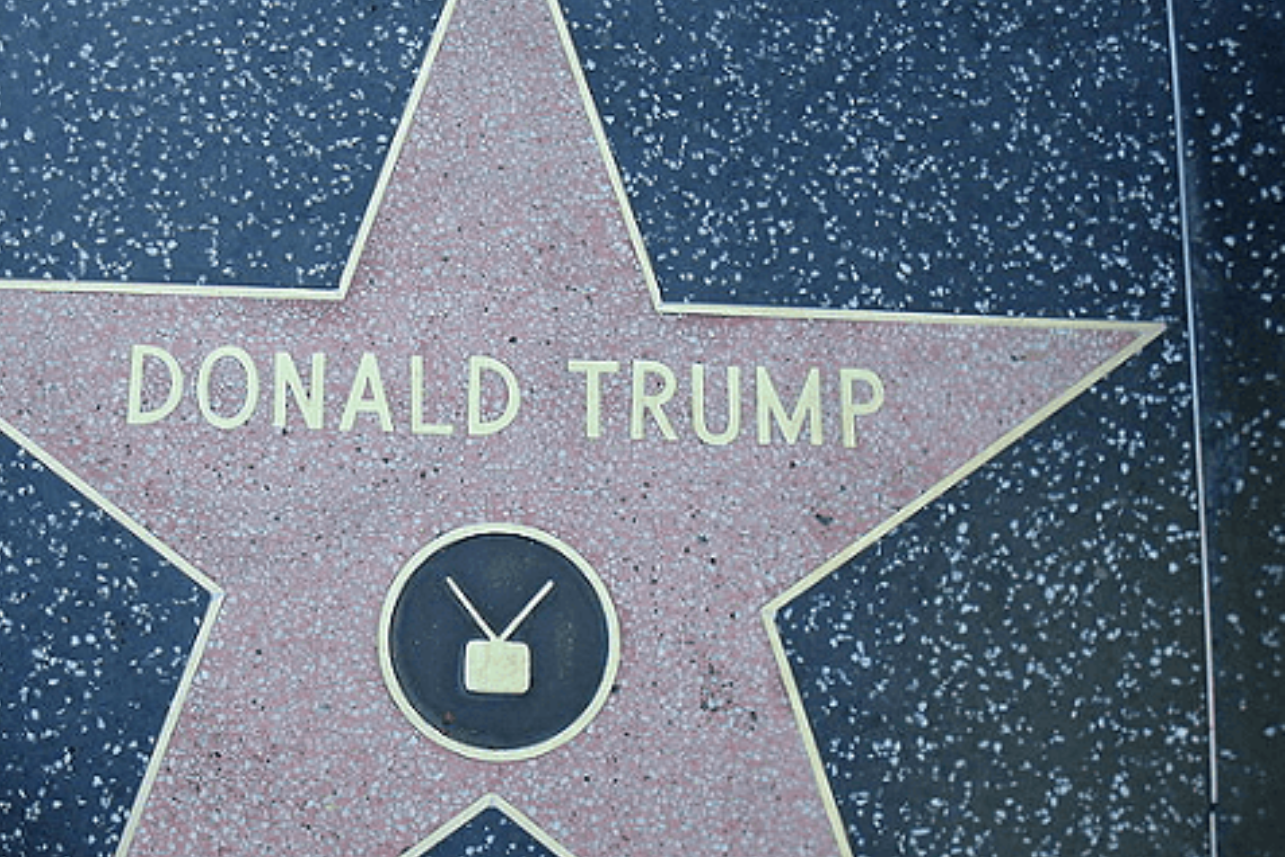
What's the distance from my viewpoint to the circular bronze medallion? In metres, please. A rough figure will do. Leave out the unit.
=> 1.2
What's the straight distance from the circular bronze medallion at pixel (499, 642) over to pixel (693, 413)? In metres, please. A rough figure will do. Leave out the unit.
=> 0.2
In this photo, does the tv antenna icon lie less than 0.83 m from the point the shot was taken from?
=> no
depth from camera for pixel (798, 392)
In metres, please. A rough figure will do. Leave out the unit.
=> 1.2
Find the distance between pixel (693, 413) and the camera. In metres, please. A rough figure will do. Leave out the unit.
=> 1.2
How far into the scene is pixel (44, 645), counting from the camera? In metres, please. A rough figure will do. Leave out the unit.
=> 1.2
Estimate how far pixel (44, 645) lies from the tv antenna icon at pixel (497, 650) in the physical scene. In metres, please. A rough figure will do. Leave out the unit.
=> 0.3
